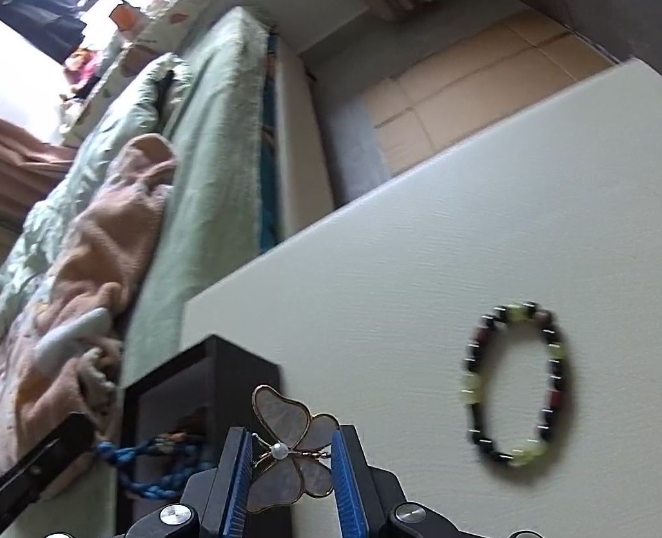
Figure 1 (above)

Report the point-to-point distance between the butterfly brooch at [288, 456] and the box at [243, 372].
Just about 111 mm.

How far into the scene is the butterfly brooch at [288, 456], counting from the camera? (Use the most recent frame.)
About 115 mm.

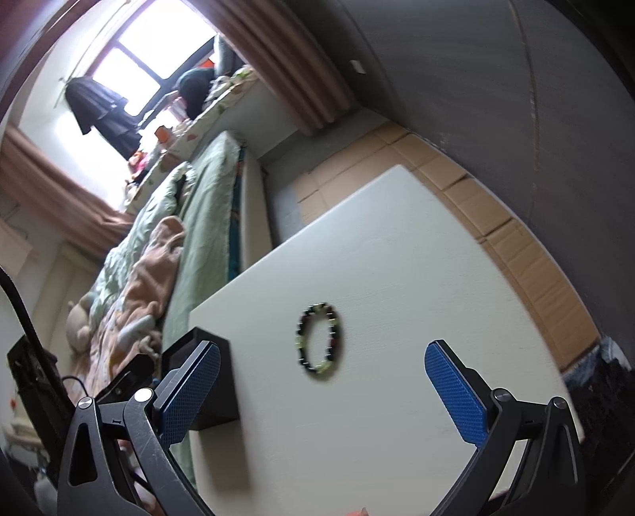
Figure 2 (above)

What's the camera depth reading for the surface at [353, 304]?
Roughly 244 mm.

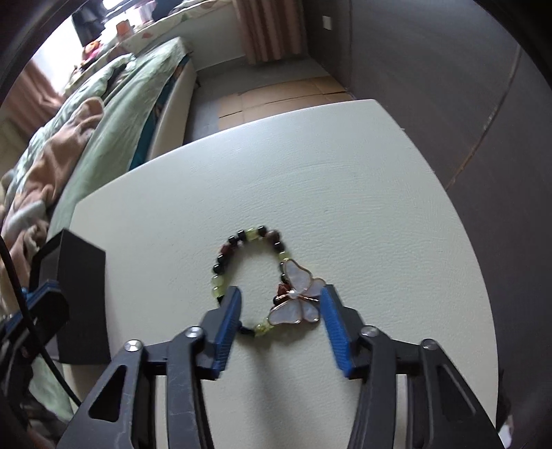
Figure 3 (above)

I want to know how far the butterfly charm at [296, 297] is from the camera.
123 mm, roughly.

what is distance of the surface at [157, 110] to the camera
I'd say 567 mm.

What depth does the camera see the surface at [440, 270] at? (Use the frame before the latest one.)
Around 205 mm.

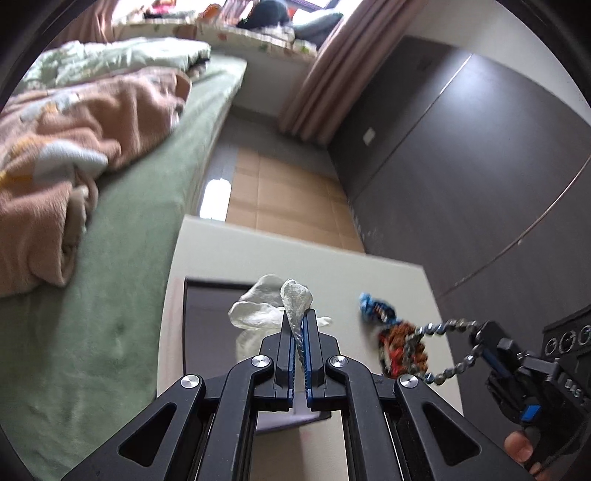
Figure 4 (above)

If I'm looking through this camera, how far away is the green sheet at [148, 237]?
Roughly 216 mm from the viewpoint.

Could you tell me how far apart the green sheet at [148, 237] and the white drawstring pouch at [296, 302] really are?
Roughly 196 mm.

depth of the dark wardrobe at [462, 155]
Estimated at 651 mm.

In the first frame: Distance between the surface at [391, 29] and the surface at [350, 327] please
1545 mm or so.

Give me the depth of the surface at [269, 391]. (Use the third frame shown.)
Somewhere near 107 mm.

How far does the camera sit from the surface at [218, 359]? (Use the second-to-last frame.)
That's 70 mm.

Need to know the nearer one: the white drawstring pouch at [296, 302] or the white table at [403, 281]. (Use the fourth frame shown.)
Closer: the white drawstring pouch

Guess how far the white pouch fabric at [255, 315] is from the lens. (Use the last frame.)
The depth is 146 mm.

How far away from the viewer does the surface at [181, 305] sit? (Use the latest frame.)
Somewhere near 196 mm.

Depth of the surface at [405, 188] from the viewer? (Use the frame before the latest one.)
Maybe 142 mm.

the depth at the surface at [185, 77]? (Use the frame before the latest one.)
Roughly 835 mm from the viewpoint.

